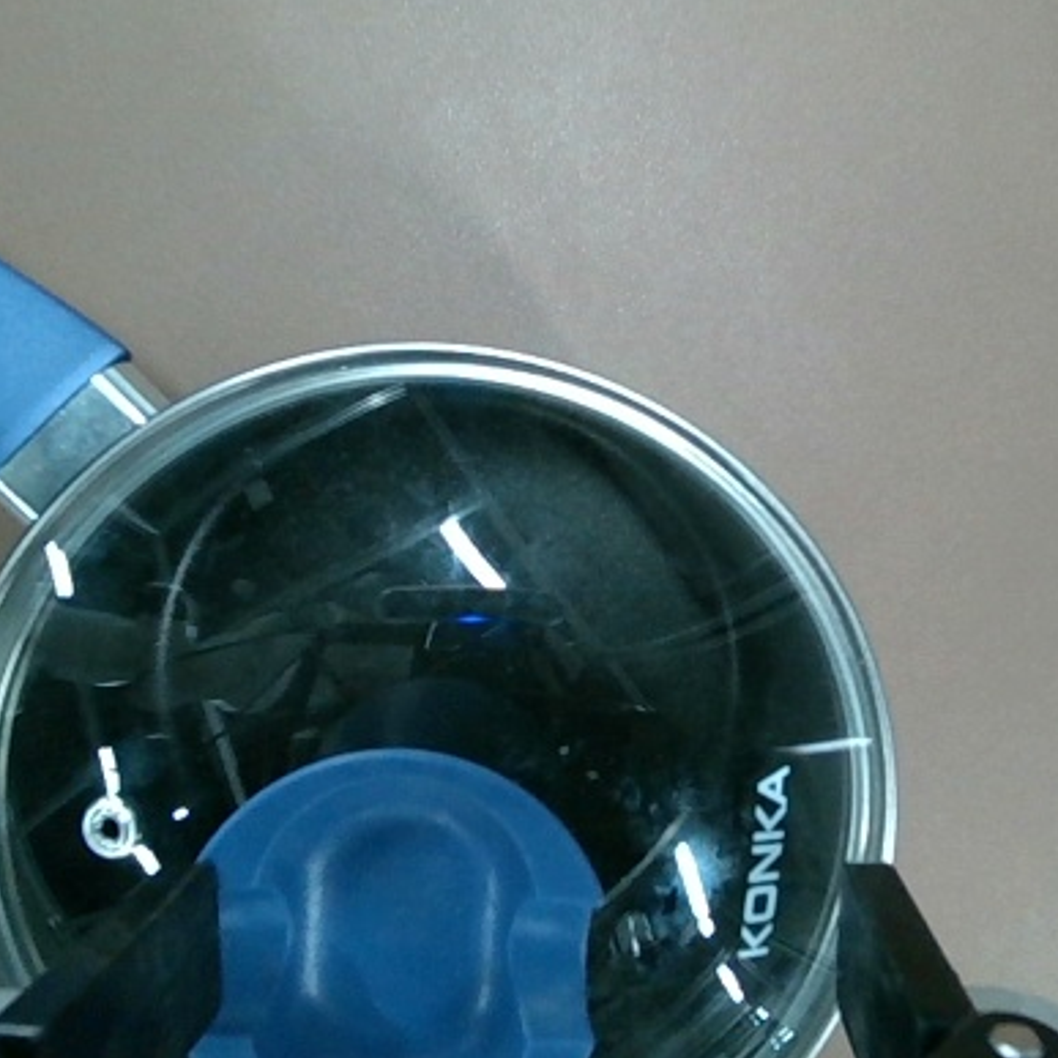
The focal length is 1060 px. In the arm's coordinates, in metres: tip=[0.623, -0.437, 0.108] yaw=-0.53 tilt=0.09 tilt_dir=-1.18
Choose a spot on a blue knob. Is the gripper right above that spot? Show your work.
Blue knob: pixel (400, 936)
Going straight down, the gripper lands at: (532, 882)
Gap right in the image ≈ -0.019 m
Gap up in the image ≈ 0.001 m
Image right, in the arm's axes = (cos(yaw), sin(yaw)) = (cos(-0.53), sin(-0.53)) = (0.863, -0.506)
Image up, in the arm's axes = (-sin(yaw), cos(yaw)) = (0.506, 0.863)
Move = gap right * image right + gap up * image up = -0.019 * (0.863, -0.506) + 0.001 * (0.506, 0.863) = (-0.016, 0.010) m
New position = tip + move = (0.623, -0.437) + (-0.016, 0.010) = (0.607, -0.427) m
Distance to move = sqrt((-0.016)^2 + 0.010^2) = 0.019 m
Lined up (within 0.02 m)? 0.019 < 0.02, so yes
